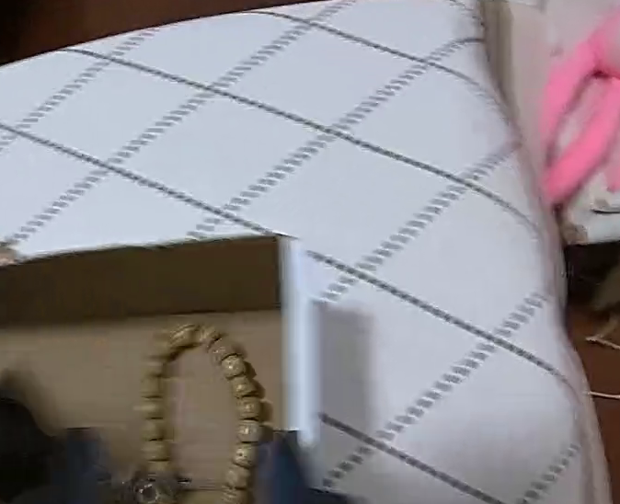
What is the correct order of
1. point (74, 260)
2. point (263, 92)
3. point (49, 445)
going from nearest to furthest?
1. point (74, 260)
2. point (49, 445)
3. point (263, 92)

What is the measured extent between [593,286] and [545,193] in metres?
0.339

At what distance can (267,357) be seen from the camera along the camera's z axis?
21.8cm

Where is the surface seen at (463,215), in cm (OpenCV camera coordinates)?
(6.7, -1.6, 23.9)

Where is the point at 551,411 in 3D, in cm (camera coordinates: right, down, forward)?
(10.1, 6.1, 21.0)

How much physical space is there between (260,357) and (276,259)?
0.056 metres

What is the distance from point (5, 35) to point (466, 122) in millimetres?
934

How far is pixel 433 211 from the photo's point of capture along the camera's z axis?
0.789 feet

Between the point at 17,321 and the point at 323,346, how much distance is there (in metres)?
0.131

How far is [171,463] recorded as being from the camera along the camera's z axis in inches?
8.07

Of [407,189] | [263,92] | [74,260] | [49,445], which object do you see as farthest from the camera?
[263,92]

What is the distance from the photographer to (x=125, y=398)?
0.215 meters

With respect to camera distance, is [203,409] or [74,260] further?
[203,409]

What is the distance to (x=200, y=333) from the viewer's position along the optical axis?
0.727 ft

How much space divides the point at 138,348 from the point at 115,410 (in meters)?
0.028

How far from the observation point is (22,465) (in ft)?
0.611

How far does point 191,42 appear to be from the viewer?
27.9 cm

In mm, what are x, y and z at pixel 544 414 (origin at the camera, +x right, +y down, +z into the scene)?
(97, 61, 210)

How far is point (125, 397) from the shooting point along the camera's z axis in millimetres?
215

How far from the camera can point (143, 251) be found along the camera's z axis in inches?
6.50

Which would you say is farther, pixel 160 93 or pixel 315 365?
pixel 160 93

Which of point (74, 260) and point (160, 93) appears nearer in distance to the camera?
point (74, 260)

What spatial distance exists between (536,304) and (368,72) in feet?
0.433
